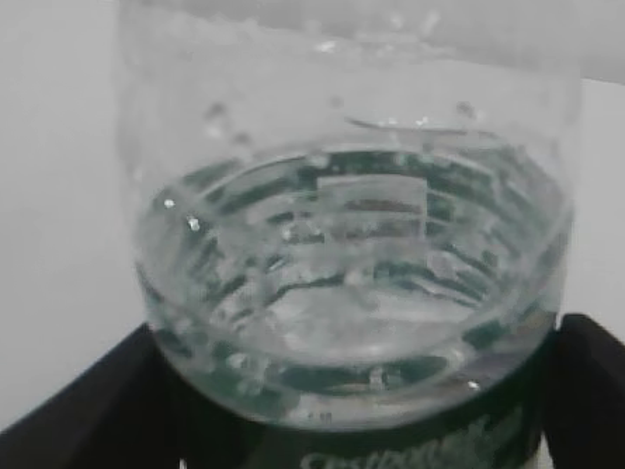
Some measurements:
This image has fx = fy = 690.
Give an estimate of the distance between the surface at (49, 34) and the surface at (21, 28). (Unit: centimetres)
Close to 2.4 centimetres.
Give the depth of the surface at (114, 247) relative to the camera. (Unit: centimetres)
I'd say 24.4 centimetres.
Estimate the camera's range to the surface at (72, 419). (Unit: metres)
0.086 metres or so.
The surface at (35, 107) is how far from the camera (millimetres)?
Roughly 337 millimetres from the viewpoint.
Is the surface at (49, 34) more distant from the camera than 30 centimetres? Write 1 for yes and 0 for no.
1
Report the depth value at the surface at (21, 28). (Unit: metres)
Depth: 0.423 metres.
